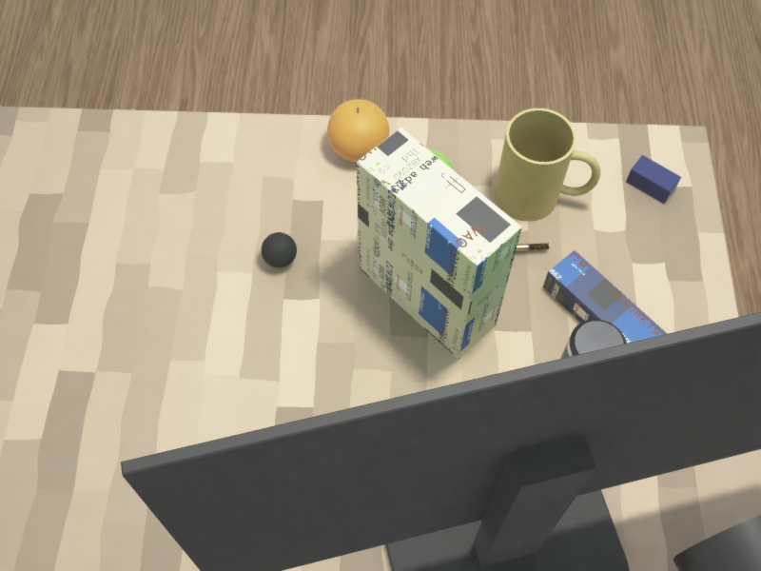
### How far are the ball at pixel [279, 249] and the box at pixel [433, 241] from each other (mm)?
228

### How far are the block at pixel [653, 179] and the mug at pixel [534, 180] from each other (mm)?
164

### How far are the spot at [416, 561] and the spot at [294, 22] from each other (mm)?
1854

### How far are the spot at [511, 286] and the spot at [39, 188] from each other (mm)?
563

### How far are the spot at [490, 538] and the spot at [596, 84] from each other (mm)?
1776

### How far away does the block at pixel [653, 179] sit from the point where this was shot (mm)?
1064

